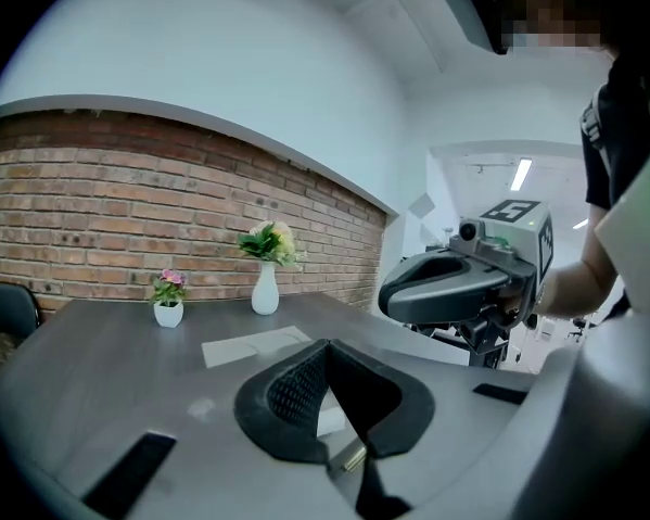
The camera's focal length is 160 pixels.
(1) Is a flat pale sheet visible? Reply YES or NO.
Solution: YES.
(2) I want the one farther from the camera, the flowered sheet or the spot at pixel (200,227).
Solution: Not in the image.
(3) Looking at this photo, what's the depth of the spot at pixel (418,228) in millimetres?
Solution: 1567
